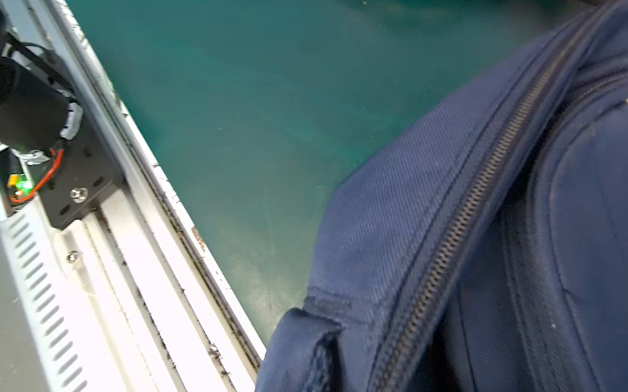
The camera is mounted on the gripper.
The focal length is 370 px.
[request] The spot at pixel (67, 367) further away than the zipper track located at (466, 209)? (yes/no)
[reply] Yes
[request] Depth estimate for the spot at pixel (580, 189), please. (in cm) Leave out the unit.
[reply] 11.9
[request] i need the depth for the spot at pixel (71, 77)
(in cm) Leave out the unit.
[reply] 43.1
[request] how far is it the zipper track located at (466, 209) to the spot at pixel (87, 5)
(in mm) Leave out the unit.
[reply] 532
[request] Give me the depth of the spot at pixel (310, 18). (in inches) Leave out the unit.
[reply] 14.6
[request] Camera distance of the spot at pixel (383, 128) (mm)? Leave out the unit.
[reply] 301
